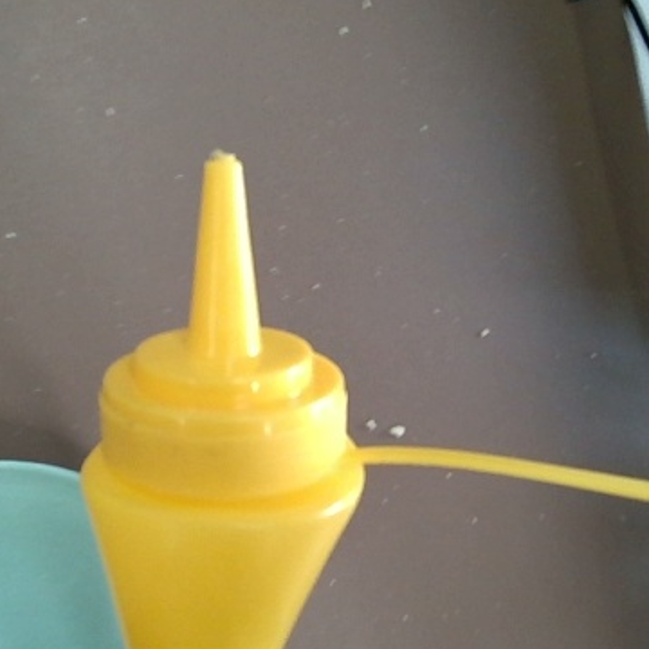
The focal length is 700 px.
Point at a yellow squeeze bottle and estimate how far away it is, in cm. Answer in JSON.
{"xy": [226, 471], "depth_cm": 9.8}
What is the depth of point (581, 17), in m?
0.39
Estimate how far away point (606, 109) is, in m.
0.41
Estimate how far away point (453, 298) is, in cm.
39.3
